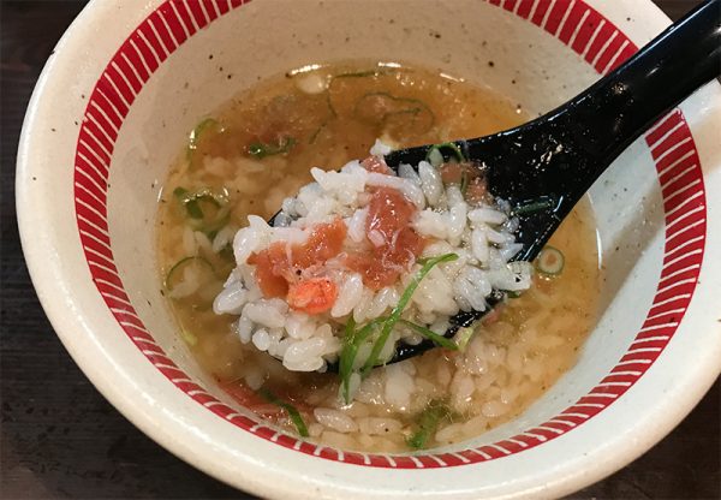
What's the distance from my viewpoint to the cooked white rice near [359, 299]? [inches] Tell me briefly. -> Maybe 7.0 in.
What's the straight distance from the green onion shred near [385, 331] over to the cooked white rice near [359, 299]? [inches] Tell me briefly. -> Best guess: 0.3 in.
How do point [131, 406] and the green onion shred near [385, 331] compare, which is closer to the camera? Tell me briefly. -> Point [131, 406] is the nearer one.
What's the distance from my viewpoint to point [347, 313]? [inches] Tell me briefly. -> Looks like 7.0 in.
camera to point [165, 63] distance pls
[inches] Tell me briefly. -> Its depth is about 7.5 in.
